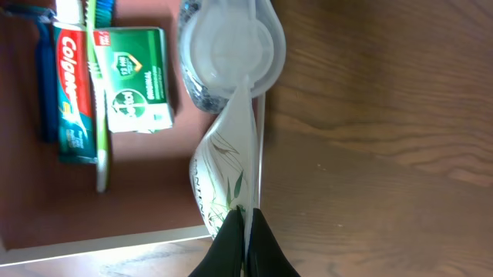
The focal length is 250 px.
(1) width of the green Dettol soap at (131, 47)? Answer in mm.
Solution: Approx. 49 mm.
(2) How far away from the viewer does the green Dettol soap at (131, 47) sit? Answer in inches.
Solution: Approx. 8.0 in.
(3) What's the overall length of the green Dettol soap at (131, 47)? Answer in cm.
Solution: Approx. 8.7 cm.
